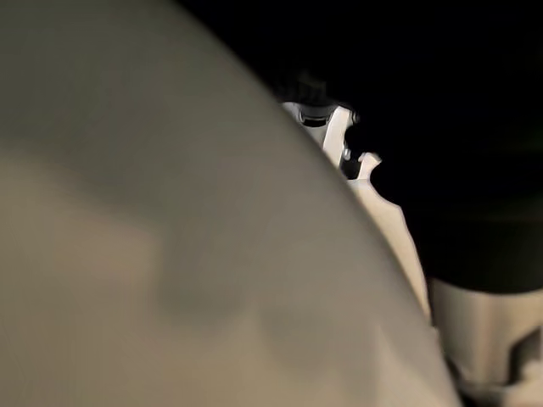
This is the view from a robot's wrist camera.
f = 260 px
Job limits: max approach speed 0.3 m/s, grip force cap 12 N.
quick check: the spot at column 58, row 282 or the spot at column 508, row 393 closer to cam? the spot at column 58, row 282
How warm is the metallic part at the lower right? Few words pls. Can't tell from a photo.
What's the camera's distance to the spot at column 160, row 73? Approximately 6.6 centimeters.
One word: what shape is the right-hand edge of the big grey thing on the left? Curved
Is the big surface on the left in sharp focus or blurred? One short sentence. It's blurred.
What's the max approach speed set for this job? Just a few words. 0.3 m/s
